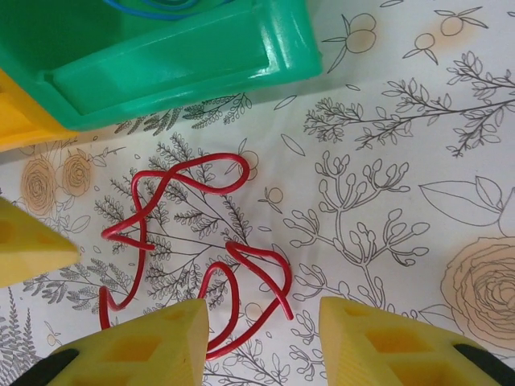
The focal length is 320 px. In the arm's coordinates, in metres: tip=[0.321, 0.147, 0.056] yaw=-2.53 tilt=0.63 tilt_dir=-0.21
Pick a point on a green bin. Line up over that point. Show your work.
Green bin: at (169, 56)
Where the gripper would land: (308, 277)
Error right in the image ≈ -0.033 m
Error up in the image ≈ 0.083 m
Image right, in the arm's axes = (cos(yaw), sin(yaw)) = (cos(-2.53), sin(-2.53)) = (-0.819, -0.574)
Image up, in the arm's axes = (-sin(yaw), cos(yaw)) = (0.574, -0.819)
Move = error right · image right + error up · image up = -0.033 · (-0.819, -0.574) + 0.083 · (0.574, -0.819) = (0.075, -0.049) m
Goal = tip + move = (0.321, 0.147) + (0.075, -0.049) = (0.396, 0.098) m
Distance to move = √(0.075² + (-0.049)²) = 0.090 m
Lined up already (within 0.02 m)? 0.090 ≥ 0.02, so no
